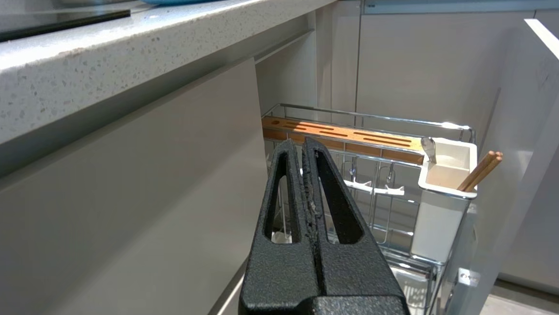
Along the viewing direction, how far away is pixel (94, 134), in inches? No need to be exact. 10 in
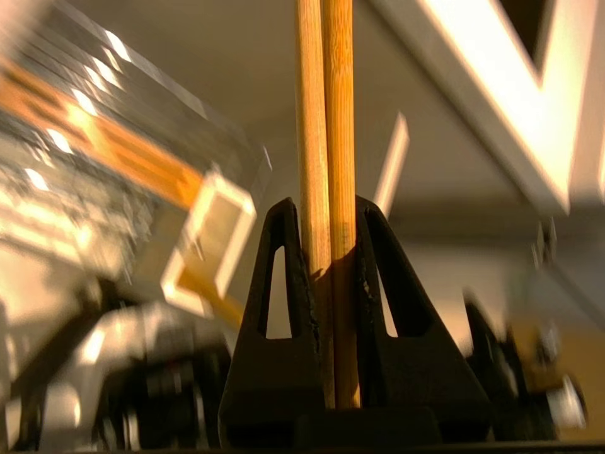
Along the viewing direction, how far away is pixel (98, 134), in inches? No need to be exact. 18 in
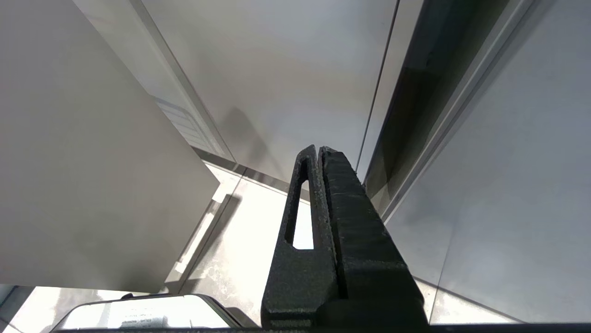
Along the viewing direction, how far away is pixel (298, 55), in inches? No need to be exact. 13 in
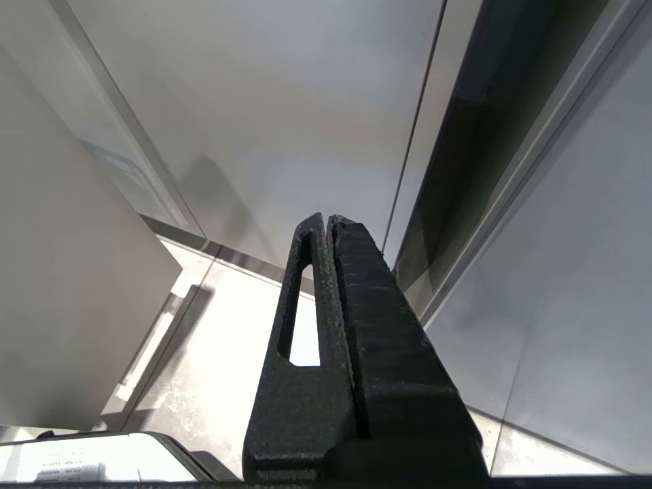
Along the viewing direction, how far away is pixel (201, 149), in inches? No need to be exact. 19 in
